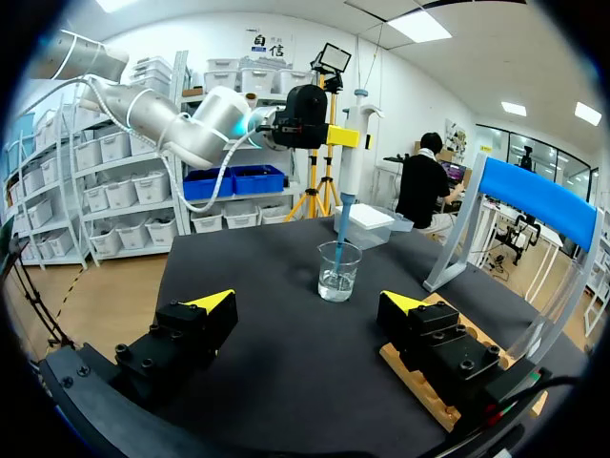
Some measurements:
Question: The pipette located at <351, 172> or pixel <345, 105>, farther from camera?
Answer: Pixel <345, 105>.

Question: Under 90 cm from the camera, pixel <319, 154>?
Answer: No.

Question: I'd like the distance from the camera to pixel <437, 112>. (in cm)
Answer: 285.5 cm.

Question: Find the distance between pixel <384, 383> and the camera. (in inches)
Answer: 6.7 in.

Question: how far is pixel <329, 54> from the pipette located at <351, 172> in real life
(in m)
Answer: 1.543 m.

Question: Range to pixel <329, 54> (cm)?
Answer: 116.3 cm.

